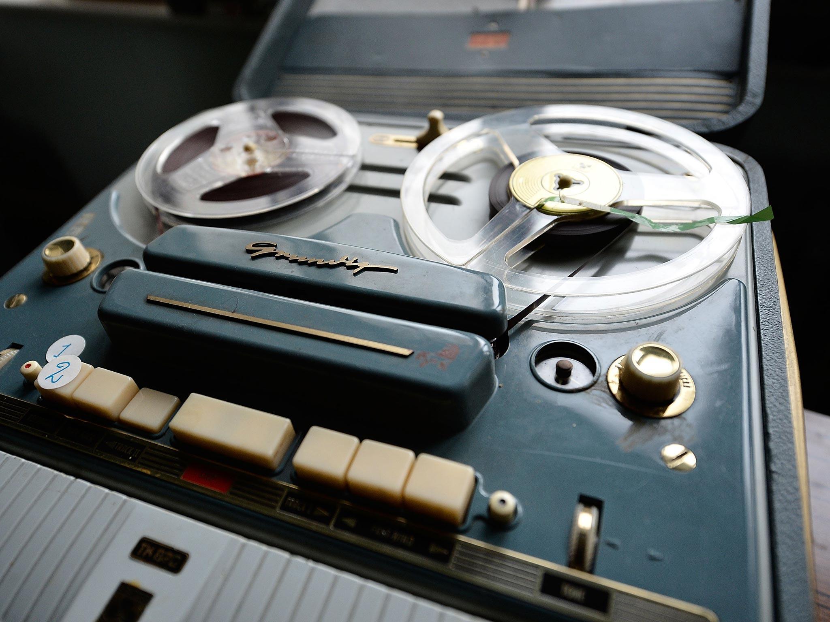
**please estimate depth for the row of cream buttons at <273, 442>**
I'd estimate 37.1 cm.

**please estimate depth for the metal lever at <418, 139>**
I'd estimate 53.3 cm.

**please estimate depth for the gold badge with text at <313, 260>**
I'd estimate 42.0 cm.

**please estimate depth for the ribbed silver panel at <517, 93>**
I'd estimate 57.4 cm.

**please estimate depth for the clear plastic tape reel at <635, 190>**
I'd estimate 45.2 cm.

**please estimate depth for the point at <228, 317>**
I'd estimate 39.9 cm.

